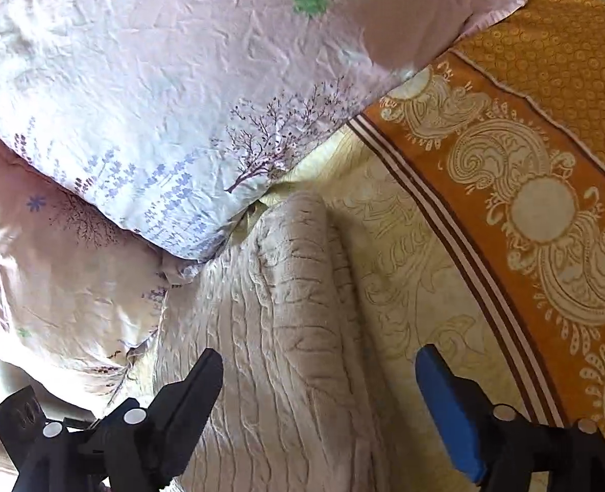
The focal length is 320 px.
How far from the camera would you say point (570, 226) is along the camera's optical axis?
117 millimetres

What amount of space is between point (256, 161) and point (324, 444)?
21.5 centimetres

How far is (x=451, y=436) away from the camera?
7.1 centimetres

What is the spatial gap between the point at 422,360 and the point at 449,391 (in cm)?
2.0

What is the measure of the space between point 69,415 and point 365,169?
121.7cm

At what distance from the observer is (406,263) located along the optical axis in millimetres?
178

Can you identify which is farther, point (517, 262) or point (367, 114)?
point (367, 114)

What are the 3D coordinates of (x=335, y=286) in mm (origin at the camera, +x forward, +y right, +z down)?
(180, 19, 24)

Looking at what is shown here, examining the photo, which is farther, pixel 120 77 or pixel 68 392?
pixel 68 392

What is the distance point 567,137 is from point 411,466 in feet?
0.681

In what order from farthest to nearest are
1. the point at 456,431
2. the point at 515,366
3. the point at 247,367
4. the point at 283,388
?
the point at 247,367 → the point at 283,388 → the point at 515,366 → the point at 456,431

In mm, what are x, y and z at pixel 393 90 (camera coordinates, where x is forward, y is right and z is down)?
(219, 69, -124)

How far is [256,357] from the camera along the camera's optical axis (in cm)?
18.3

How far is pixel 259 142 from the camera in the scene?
0.238 m

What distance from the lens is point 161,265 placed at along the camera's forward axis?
388 mm

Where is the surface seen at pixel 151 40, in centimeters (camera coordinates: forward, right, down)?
(15.3, -9.8, -13.3)

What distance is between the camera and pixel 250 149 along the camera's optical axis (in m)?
0.242

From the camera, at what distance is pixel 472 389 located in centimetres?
7.7

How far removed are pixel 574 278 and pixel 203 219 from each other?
303mm

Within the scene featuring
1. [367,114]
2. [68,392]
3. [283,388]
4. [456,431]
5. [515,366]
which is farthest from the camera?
[68,392]

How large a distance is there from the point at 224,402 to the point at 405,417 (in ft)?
0.375

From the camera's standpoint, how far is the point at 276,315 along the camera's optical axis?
17.3 centimetres

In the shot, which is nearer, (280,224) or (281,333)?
(281,333)
